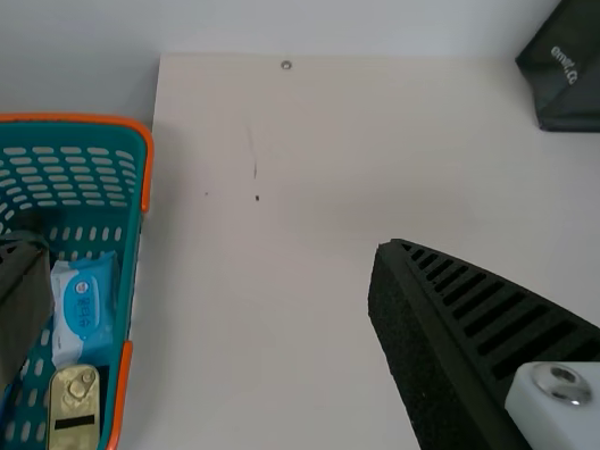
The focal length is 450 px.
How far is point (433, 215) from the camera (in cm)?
49.3
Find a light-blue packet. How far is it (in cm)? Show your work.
Position in the image: (83, 283)
Endpoints: (84, 260), (85, 363)
Apparent span = sqrt((85 - 84)^2 + (363 - 260)^2) = 103 px
Real span: about 13.0 cm
Distance from the camera = focal length * real span / apparent span = 450 * 13.0 / 103 = 56.8 cm
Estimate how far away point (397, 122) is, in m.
0.55
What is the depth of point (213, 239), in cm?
47.8
